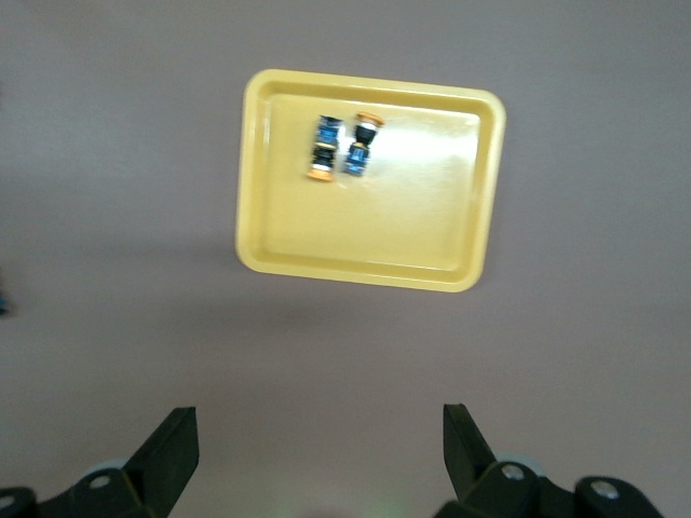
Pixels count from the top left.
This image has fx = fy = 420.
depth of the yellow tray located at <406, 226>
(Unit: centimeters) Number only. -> 58.1
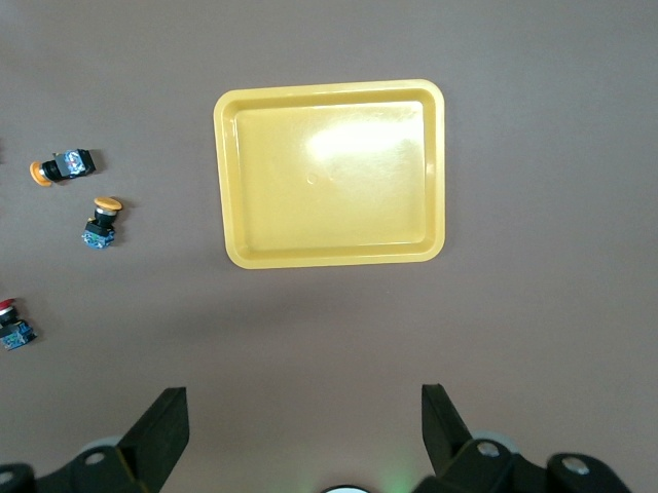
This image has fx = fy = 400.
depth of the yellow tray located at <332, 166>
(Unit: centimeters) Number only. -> 60.8
